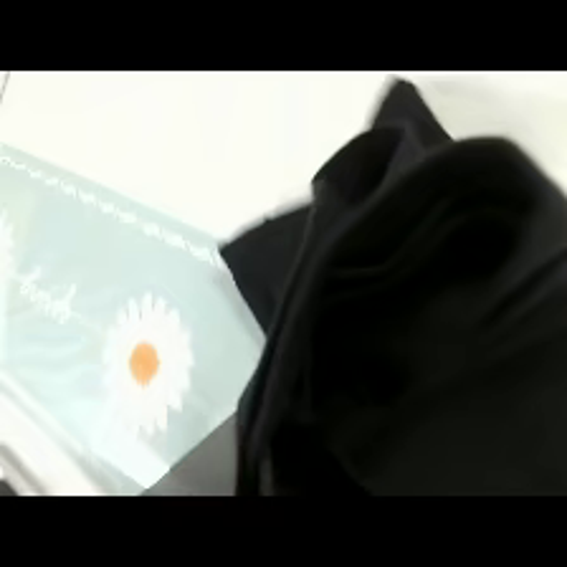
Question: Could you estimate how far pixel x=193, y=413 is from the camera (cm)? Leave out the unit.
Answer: 50.7

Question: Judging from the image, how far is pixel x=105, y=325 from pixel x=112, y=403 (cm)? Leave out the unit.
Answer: 8.0

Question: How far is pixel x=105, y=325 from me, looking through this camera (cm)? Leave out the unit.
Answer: 58.8

